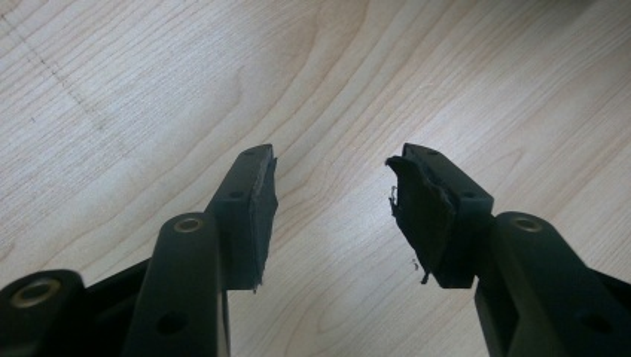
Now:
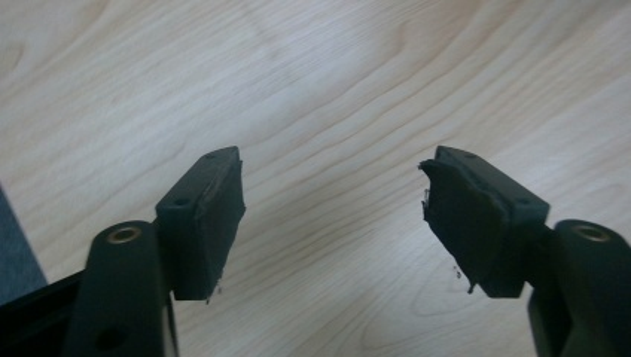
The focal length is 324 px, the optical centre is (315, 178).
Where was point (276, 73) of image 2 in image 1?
[107, 146]
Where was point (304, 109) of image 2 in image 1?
[145, 180]
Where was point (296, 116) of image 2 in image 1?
[138, 189]
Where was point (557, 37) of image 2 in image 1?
[395, 66]
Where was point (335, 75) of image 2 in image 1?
[173, 138]
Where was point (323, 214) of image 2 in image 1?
hidden
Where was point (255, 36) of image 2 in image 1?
[75, 106]
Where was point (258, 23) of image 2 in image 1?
[75, 90]
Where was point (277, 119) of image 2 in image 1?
[117, 196]
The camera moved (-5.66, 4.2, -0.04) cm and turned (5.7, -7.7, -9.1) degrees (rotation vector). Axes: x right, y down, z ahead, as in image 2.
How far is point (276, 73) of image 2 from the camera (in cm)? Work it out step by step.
Match in image 1: (107, 146)
Lens distortion: small
With the camera's turn undone = (107, 146) rotated by (-5.7, 7.7, 9.1) degrees = (170, 153)
Disparity in x = 170 - 276 = -106 px
Pixels from centre = 170 - 315 = -145 px
Depth = (focal length * move right - pixels from centre * move ahead) / disparity = (324 * (-5.66) - (-145) * (-0.04)) / (-106) = (-1833.84 - 5.8) / (-106) = -1839.64 / (-106) = 17.4 cm
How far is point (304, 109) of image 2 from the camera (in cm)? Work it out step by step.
Match in image 1: (145, 180)
Lens distortion: small
With the camera's turn undone = (145, 180) rotated by (-5.7, 7.7, 9.1) degrees = (196, 189)
Disparity in x = 196 - 304 = -108 px
Pixels from centre = 196 - 315 = -119 px
Depth = (focal length * move right - pixels from centre * move ahead) / disparity = (324 * (-5.66) - (-119) * (-0.04)) / (-108) = (-1833.84 - 4.76) / (-108) = -1838.6 / (-108) = 17.0 cm
